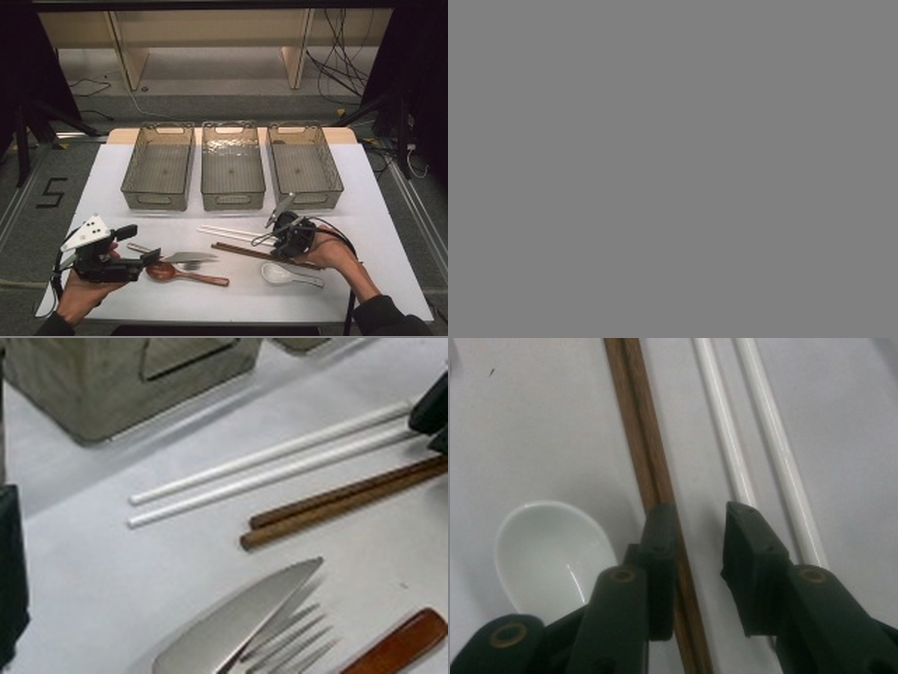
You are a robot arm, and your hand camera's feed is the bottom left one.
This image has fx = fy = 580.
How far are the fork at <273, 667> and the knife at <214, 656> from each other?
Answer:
2.6 cm
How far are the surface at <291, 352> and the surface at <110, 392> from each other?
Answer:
17.7 cm
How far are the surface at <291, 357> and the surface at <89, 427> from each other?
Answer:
17.9 cm
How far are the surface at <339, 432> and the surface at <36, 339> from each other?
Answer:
18.9 cm
